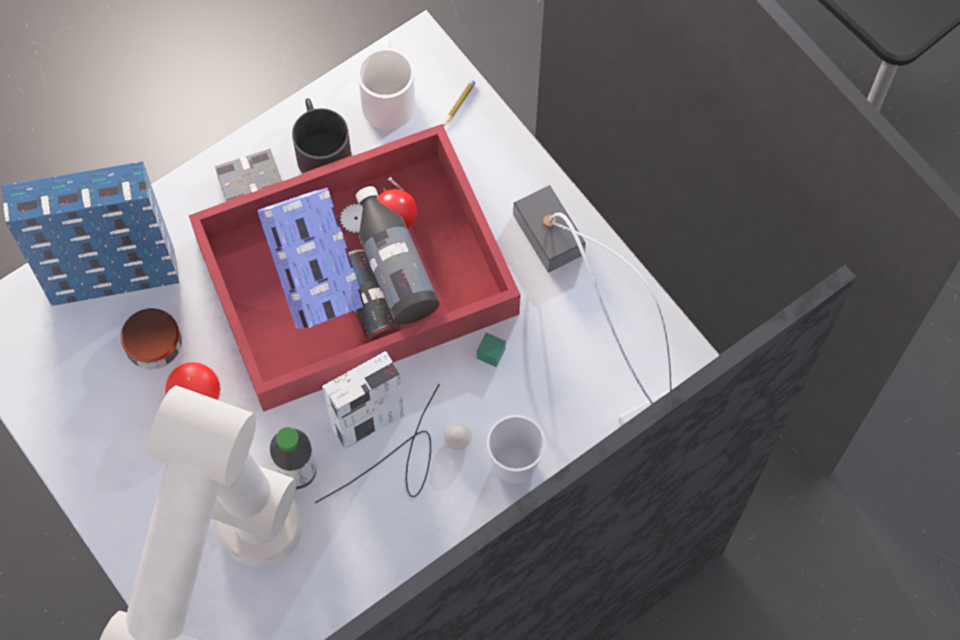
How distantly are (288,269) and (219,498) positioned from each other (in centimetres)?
41.9

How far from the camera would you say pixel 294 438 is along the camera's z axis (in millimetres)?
2475

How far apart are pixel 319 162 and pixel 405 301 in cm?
27.8

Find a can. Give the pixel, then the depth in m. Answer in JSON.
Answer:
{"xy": [374, 301], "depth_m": 2.648}

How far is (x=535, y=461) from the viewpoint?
251.3 centimetres

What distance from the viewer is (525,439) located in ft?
8.496

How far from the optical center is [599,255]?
8.983 feet

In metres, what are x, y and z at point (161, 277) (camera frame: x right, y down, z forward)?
(-0.465, -0.062, 2.687)

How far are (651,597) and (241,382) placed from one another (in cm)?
90.2

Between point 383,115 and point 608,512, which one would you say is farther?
point 383,115

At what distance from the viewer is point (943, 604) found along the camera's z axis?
327.1 cm

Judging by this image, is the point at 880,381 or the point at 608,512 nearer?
the point at 608,512

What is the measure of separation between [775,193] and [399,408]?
0.687 m

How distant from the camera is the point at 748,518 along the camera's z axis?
10.926ft

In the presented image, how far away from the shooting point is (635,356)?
105.40 inches

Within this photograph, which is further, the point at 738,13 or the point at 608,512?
the point at 738,13

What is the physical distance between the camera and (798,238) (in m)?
2.847

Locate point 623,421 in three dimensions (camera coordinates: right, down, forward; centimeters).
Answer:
(20.4, 14.4, 261.2)
